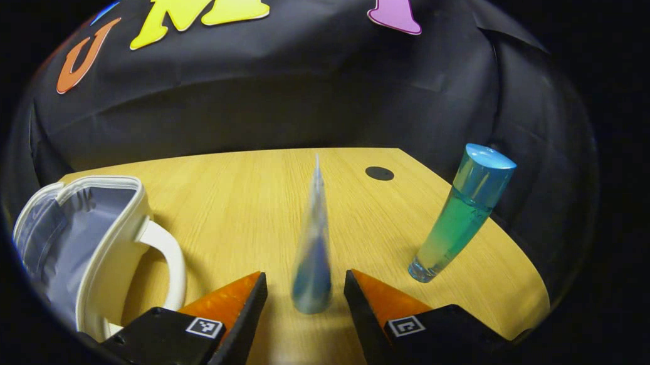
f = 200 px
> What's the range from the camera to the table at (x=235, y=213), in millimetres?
Roughly 223 millimetres.
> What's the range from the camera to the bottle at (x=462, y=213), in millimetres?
Roughly 104 millimetres.
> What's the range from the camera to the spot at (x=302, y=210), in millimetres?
Roughly 237 millimetres.
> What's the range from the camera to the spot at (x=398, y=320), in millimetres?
Roughly 64 millimetres.
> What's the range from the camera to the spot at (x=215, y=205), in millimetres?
Roughly 231 millimetres.
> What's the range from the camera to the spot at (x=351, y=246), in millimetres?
Roughly 191 millimetres.
